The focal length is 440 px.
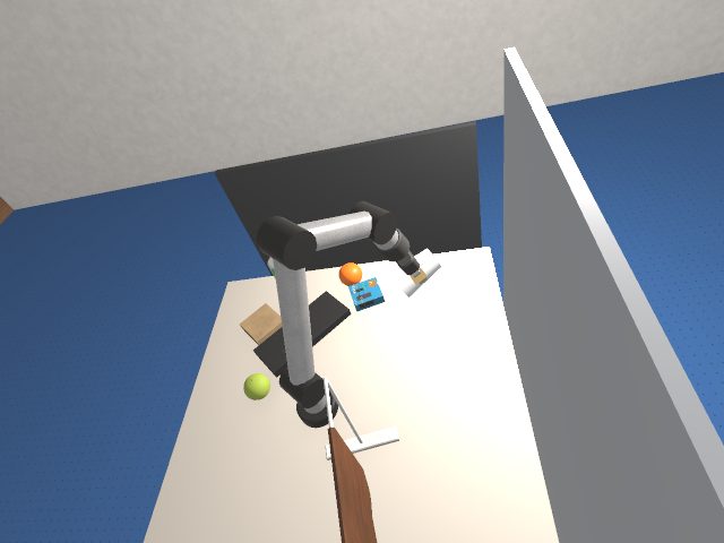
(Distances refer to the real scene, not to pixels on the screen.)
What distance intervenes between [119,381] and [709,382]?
2.766m

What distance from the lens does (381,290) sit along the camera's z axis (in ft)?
4.059

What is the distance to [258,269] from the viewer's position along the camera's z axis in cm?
276.4

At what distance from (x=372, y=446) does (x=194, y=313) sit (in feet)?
6.511

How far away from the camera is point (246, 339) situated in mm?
1227

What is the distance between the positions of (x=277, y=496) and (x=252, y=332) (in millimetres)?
435

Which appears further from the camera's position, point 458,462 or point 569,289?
point 458,462

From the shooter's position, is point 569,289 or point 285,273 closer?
point 569,289

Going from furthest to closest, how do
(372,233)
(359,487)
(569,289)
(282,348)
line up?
(282,348)
(372,233)
(359,487)
(569,289)

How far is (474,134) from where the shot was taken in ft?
4.274

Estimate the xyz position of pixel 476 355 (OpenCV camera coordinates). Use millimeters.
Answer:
(269, 198, 1031)

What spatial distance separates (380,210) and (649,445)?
599mm

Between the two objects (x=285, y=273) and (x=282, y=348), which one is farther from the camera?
(x=282, y=348)

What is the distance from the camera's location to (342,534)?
57.6cm

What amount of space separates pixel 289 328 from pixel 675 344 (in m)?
1.780

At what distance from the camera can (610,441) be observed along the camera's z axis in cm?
53.9

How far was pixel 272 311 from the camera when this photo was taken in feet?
4.064

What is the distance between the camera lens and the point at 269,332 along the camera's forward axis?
46.97 inches

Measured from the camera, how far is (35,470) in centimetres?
213.6

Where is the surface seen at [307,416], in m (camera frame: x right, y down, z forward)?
(-0.123, 0.326, 0.985)

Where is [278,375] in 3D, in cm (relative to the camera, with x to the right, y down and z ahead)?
(-21.1, 26.3, 111.7)

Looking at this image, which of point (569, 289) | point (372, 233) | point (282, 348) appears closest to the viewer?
point (569, 289)

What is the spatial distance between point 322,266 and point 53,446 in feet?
5.647
